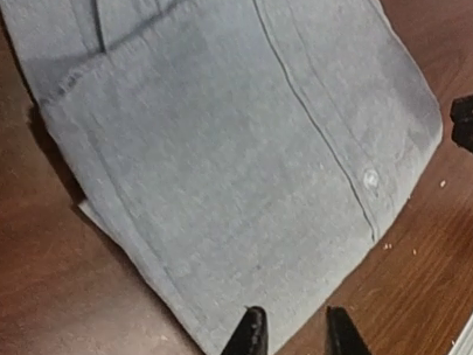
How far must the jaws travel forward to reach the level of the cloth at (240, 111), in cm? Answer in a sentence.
The approach depth from the fingertips to the cloth at (240, 111) is about 10.9 cm.
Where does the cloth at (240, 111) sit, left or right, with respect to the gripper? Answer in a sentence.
Relative to my fingers, the cloth at (240, 111) is on my left.
